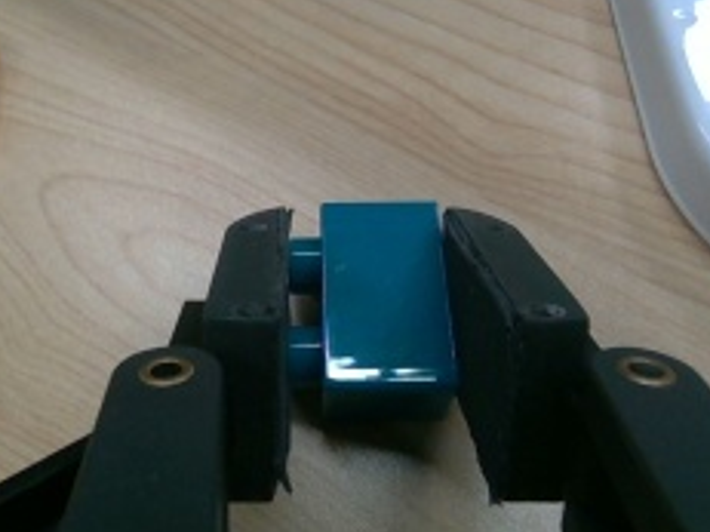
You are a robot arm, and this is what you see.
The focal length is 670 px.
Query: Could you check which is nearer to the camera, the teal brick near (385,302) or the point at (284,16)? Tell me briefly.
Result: It's the teal brick near (385,302).
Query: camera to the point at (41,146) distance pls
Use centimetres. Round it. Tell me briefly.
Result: 13 cm.
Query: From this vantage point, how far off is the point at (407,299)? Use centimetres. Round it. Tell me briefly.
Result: The point at (407,299) sits about 9 cm away.
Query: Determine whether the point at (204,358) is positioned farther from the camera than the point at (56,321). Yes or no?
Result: no
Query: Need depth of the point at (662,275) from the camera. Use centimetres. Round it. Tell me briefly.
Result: That's 12 cm.
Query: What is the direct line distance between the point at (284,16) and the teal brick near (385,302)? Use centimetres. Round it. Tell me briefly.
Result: Estimated: 9 cm.
